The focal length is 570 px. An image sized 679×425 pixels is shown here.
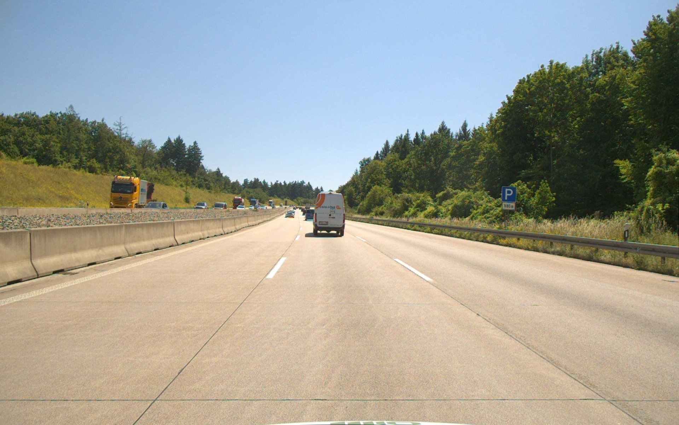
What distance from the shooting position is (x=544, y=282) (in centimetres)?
1308

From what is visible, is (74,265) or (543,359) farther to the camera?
(74,265)

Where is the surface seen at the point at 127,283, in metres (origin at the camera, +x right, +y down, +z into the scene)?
(-4.55, 1.49, 11.94)

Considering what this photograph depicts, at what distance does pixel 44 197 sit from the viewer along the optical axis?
219 feet

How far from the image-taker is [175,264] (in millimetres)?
16377

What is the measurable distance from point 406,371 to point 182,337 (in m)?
2.92

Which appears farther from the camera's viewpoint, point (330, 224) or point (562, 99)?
point (562, 99)

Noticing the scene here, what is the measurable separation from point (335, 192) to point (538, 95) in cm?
3562

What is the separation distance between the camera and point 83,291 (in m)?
10.8

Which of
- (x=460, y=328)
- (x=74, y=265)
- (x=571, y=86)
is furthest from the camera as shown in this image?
(x=571, y=86)

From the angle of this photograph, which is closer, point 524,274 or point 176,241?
point 524,274

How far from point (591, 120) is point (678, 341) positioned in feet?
199

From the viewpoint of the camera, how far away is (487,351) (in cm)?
633

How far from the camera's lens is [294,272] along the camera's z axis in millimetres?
14557

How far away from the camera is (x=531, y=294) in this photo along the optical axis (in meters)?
11.0

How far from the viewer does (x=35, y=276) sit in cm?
1240

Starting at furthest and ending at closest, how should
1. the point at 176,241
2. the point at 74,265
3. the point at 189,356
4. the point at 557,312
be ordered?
the point at 176,241, the point at 74,265, the point at 557,312, the point at 189,356

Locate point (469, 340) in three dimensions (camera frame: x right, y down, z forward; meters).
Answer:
(1.53, 1.52, 6.98)

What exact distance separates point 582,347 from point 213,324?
473 centimetres

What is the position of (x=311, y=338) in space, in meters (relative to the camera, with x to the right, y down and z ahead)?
(-0.41, 1.52, 7.07)

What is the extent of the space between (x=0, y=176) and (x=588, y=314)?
68.8 meters

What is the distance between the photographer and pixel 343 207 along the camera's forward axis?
1363 inches

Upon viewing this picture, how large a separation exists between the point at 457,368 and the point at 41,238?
1094 centimetres
